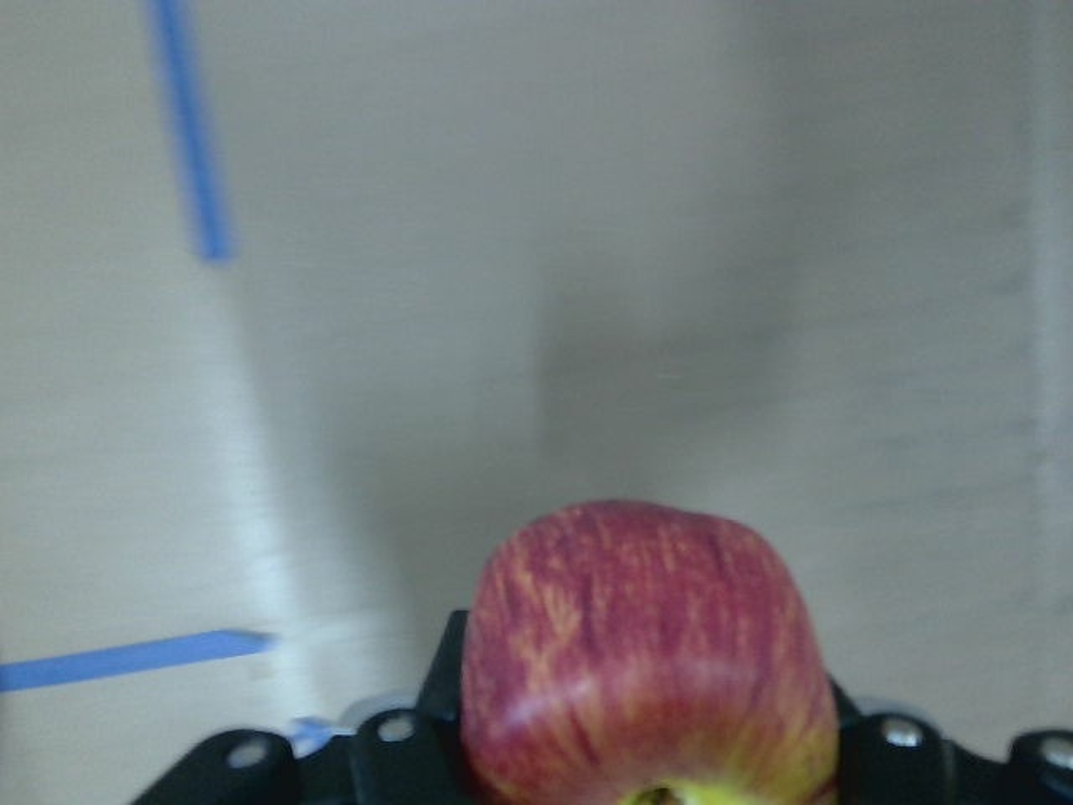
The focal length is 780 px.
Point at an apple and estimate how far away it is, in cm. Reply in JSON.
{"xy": [642, 663], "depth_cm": 10.4}
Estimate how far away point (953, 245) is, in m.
0.213
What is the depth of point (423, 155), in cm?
21.0
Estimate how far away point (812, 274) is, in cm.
21.5
